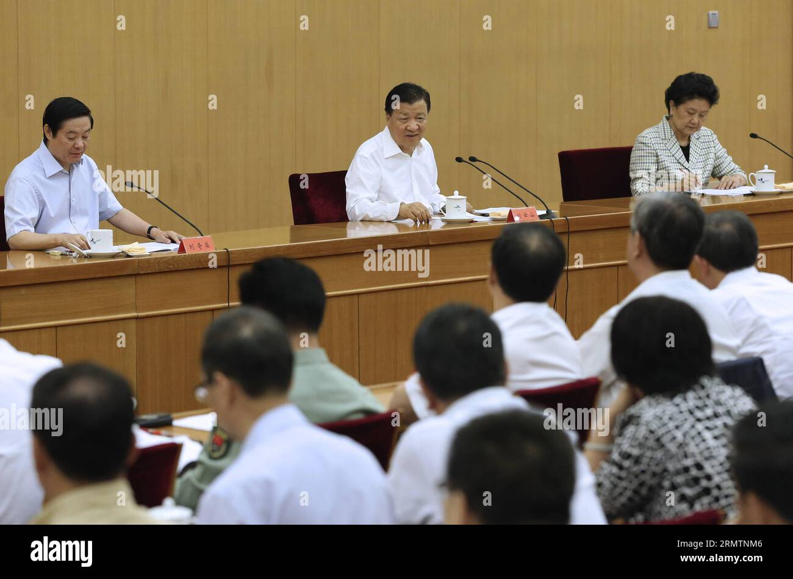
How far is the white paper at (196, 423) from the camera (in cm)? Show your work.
Endpoints: (172, 425), (216, 418)
Actual span ~ 10.9 cm
Span in pixels = sqrt((216 - 172)**2 + (425 - 418)**2) = 45 px
Focal length ~ 2320 px
Distance from the camera = focal length * actual span / span in pixels = 2320 * 10.9 / 45 = 562.0 cm
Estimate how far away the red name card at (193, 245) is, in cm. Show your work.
Endpoints: (178, 246), (214, 243)
Actual span ~ 12.7 cm
Span in pixels = sqrt((214 - 178)**2 + (246 - 243)**2) = 36 px
Distance from the camera = focal length * actual span / span in pixels = 2320 * 12.7 / 36 = 818.4 cm
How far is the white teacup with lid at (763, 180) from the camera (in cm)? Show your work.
Endpoints: (748, 178), (775, 178)
Actual span ~ 13.0 cm
Span in pixels = 775 - 748 = 27 px
Distance from the camera = focal length * actual span / span in pixels = 2320 * 13.0 / 27 = 1117.0 cm
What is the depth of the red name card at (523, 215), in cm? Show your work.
Endpoints: (506, 220), (539, 217)
Actual span ~ 13.9 cm
Span in pixels = sqrt((539 - 506)**2 + (220 - 217)**2) = 33 px
Distance from the camera = focal length * actual span / span in pixels = 2320 * 13.9 / 33 = 977.2 cm
